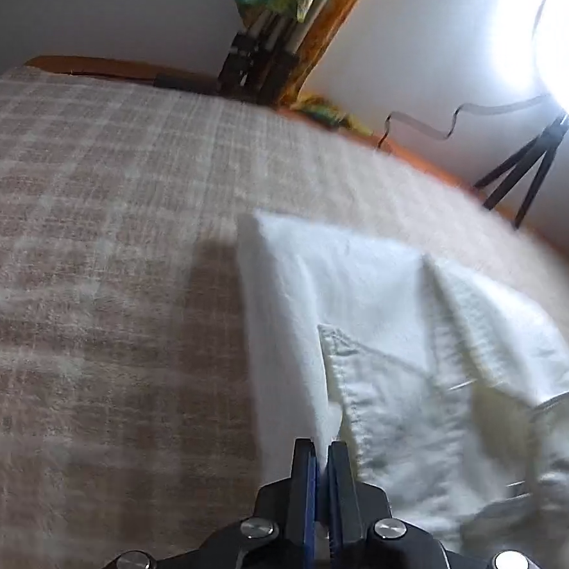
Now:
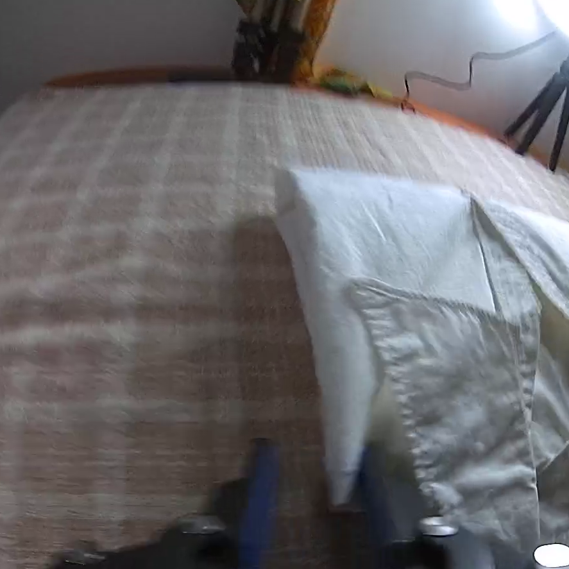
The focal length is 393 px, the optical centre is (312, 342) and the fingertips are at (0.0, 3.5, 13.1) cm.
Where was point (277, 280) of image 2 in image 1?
[228, 327]
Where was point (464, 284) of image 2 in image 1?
[410, 345]
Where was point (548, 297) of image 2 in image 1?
[485, 365]
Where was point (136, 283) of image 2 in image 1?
[88, 314]
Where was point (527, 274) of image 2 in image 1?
[469, 340]
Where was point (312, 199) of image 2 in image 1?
[273, 248]
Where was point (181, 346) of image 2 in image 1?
[127, 387]
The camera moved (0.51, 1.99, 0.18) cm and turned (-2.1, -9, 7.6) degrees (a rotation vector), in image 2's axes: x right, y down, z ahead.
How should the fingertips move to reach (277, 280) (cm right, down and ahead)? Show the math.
In image 1: (228, 327)
Lens distortion: small
With the camera's turn undone = (228, 327) rotated by (2.1, 9, -7.6) degrees = (289, 320)
Shift in y = 320 − 280 = 40 px
Pixels from centre = 320 − 342 = -22 px
Depth = (focal length × move down − pixels from centre × move ahead) ÷ shift = (393 × 1.99 − (-22) × 0.18) ÷ 40 = (782.07 − (-3.96)) ÷ 40 = 786.03 ÷ 40 = 19.7 cm
Right of the camera = (x − centre x) × depth ÷ focal length = (277 − 312) × 19.7 ÷ 393 = -1.8 cm
Down from the camera = (y − centre y) × depth ÷ focal length = (280 − 342) × 19.7 ÷ 393 = -3.1 cm
From the fingertips = (right, down, depth) − fingertips = (-1.8, -3.1, 19.7) − (0.0, 3.5, 13.1) = (-1.8, -6.6, 6.6) cm
Between the fingers? no
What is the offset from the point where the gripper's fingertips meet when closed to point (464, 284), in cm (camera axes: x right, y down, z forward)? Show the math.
In image 1: (410, 345)
Lens distortion: too large to triangulate
Depth ≈ 16.4 cm
Right of the camera ≈ 6.8 cm
Down from the camera ≈ -2.6 cm
From the fingertips = (right, down, depth) − fingertips = (6.8, -2.6, 16.4) − (0.0, 3.5, 13.1) = (6.8, -6.1, 3.3) cm
Between the fingers? no
